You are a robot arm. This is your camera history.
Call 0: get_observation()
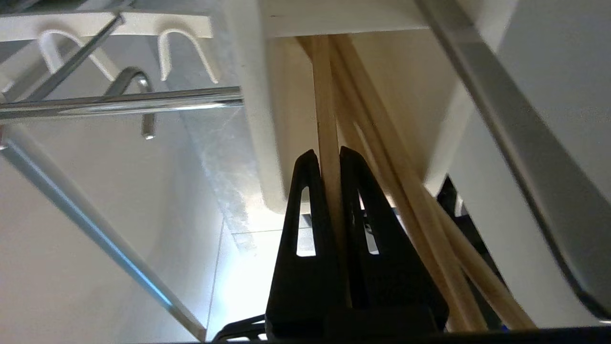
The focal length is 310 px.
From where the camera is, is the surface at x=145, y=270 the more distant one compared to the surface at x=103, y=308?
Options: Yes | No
Yes
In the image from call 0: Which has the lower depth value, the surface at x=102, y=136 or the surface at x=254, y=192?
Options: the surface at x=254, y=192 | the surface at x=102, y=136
the surface at x=102, y=136
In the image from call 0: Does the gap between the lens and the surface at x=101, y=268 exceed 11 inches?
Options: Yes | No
Yes
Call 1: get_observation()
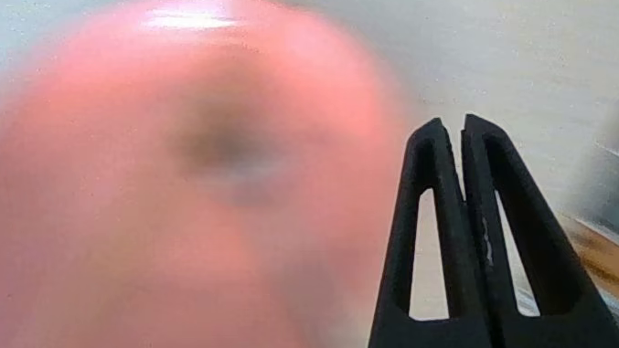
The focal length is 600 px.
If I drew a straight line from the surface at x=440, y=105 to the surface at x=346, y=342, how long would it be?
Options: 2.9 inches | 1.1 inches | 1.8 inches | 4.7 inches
4.7 inches
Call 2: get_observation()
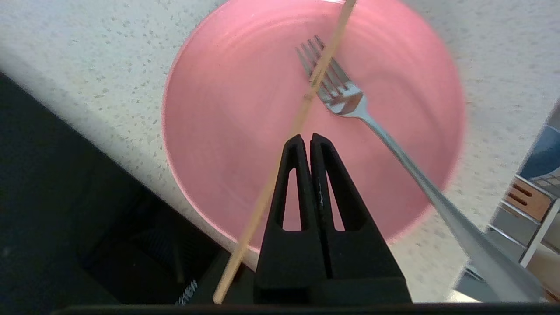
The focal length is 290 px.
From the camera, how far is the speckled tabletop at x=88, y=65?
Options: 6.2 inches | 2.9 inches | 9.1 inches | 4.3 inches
9.1 inches
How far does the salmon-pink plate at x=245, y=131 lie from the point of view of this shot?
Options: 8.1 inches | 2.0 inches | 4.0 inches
8.1 inches
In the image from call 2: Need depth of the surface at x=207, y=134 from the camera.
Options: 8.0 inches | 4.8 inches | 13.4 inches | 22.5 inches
8.0 inches
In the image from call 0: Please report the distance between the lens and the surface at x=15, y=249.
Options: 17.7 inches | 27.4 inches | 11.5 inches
11.5 inches
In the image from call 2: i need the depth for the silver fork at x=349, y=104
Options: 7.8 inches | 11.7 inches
7.8 inches
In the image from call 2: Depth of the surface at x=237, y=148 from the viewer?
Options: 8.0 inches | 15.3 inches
8.0 inches
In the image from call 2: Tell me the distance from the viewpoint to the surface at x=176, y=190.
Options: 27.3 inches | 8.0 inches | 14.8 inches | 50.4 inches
8.0 inches
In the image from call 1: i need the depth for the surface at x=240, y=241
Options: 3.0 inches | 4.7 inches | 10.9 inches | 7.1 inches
10.9 inches
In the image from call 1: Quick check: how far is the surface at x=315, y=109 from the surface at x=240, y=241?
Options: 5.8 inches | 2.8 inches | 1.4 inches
2.8 inches
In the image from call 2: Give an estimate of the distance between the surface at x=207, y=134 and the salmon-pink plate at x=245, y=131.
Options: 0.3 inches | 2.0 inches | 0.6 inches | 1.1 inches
1.1 inches
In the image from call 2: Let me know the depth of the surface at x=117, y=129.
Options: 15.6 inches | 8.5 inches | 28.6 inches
8.5 inches
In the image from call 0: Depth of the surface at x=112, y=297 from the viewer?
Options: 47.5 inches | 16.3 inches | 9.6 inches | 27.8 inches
16.3 inches
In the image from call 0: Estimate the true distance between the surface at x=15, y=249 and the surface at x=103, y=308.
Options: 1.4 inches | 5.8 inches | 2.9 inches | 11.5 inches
5.8 inches
